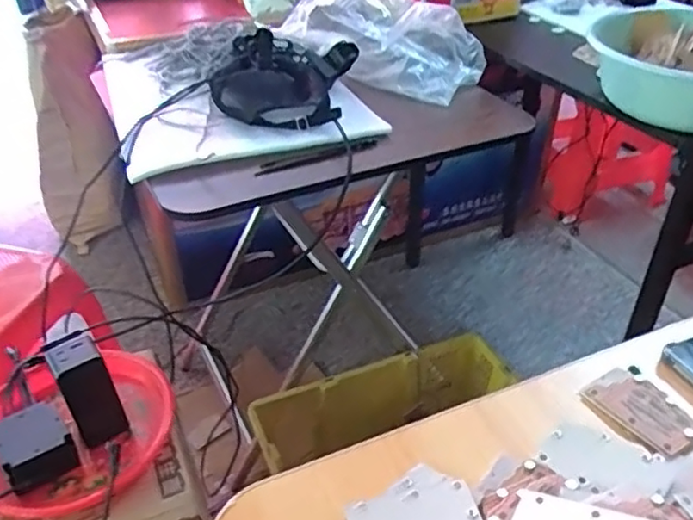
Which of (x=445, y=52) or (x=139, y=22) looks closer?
(x=445, y=52)

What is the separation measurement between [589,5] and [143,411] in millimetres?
1148

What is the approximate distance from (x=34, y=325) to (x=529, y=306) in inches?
46.88

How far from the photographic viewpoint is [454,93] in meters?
1.069

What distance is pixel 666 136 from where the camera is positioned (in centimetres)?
91.5

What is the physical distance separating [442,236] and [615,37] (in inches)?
39.39

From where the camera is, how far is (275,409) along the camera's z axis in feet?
3.733

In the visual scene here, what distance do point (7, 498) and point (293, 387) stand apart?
0.539 m

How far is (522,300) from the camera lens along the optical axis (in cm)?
171.6

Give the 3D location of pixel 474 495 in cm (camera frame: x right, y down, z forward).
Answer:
(8.9, 16.3, 44.1)

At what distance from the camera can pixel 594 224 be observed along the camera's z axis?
74.12 inches

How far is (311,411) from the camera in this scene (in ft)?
3.815

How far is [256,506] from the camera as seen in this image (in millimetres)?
442

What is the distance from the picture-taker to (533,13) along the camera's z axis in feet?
4.253

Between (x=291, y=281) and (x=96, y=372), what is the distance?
3.513 ft

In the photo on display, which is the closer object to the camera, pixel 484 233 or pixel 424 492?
pixel 424 492

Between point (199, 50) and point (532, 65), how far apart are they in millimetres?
613

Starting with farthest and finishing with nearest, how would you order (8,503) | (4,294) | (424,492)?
(4,294), (8,503), (424,492)

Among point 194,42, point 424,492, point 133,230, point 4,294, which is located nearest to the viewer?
point 424,492

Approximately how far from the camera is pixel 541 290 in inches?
69.27

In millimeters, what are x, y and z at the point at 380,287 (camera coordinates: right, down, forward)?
(93, 78, 1771)

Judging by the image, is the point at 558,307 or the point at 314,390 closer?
the point at 314,390

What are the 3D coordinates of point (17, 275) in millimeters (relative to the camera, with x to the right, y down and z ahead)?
(-571, 26, 1107)
